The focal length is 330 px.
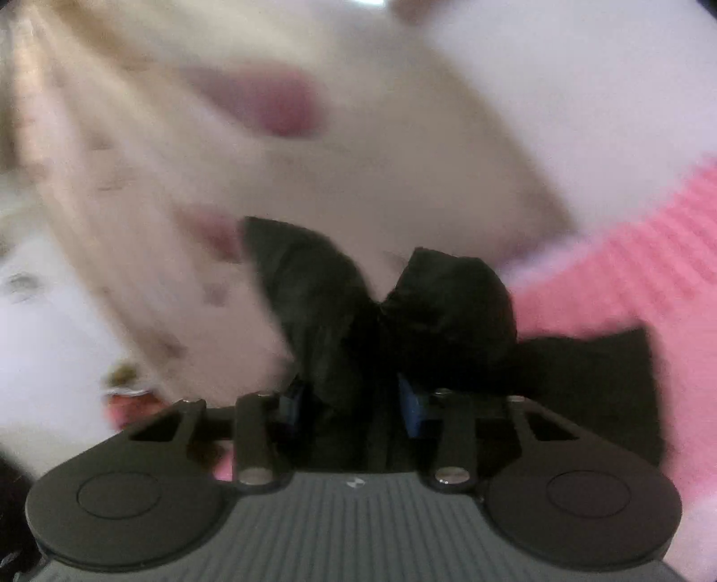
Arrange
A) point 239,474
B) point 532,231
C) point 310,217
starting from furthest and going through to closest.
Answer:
1. point 310,217
2. point 532,231
3. point 239,474

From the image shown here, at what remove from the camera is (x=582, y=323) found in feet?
0.698

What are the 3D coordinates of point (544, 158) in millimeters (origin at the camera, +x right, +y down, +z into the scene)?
(214, -175, 324)

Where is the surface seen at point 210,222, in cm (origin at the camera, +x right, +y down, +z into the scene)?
(-25.6, -14.5, 51.9)

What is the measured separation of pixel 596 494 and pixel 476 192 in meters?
0.386

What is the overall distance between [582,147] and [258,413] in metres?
0.414

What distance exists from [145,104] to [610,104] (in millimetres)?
704

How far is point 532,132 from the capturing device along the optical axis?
1.021ft

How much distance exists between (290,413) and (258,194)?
47.2cm

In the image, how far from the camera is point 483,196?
376mm

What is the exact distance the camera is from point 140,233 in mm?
707

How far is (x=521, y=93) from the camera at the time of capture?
0.288m

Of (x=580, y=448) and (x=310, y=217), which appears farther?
(x=310, y=217)

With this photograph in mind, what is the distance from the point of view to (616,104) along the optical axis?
242mm

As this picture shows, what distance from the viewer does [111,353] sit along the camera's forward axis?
1.341 meters

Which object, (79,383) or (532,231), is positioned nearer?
(532,231)

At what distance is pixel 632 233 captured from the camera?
220mm

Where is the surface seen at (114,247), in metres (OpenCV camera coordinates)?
(-0.706, -0.171, 0.760)

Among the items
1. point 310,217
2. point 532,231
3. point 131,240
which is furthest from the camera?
point 131,240

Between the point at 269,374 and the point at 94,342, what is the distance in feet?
3.903

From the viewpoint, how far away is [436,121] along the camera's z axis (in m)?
0.335

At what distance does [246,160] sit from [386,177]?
0.740 feet
